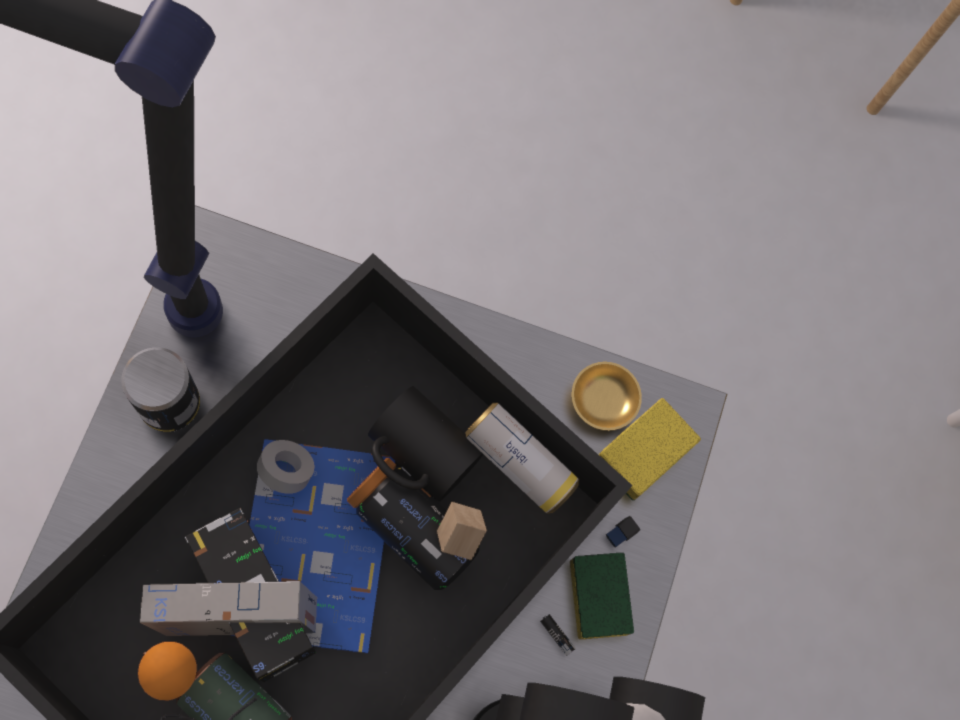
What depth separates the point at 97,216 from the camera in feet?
7.96

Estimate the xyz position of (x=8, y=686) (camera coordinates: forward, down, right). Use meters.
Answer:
(1.380, 0.364, -0.525)

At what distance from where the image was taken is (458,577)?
1.46m

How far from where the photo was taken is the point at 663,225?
252.9 cm

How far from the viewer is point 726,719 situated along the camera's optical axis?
2256mm

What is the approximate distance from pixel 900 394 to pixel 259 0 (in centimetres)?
154.4

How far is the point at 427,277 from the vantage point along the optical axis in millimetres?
2451

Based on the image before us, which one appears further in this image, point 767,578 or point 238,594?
point 767,578

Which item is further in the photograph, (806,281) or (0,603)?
(806,281)

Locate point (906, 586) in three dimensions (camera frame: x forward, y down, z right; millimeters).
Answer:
(2358, 431, 812)

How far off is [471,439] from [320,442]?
204 millimetres

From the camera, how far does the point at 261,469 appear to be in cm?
141.7

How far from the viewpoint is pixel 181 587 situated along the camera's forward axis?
1.33 m

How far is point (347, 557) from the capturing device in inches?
56.64

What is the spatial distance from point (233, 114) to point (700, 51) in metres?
1.00

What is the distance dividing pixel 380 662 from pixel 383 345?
15.00 inches

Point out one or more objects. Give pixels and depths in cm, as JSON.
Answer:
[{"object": "battery", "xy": [557, 634], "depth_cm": 143.6}, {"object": "can", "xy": [522, 458], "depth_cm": 138.2}]

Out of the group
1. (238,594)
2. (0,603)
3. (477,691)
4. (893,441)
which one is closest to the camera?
(238,594)
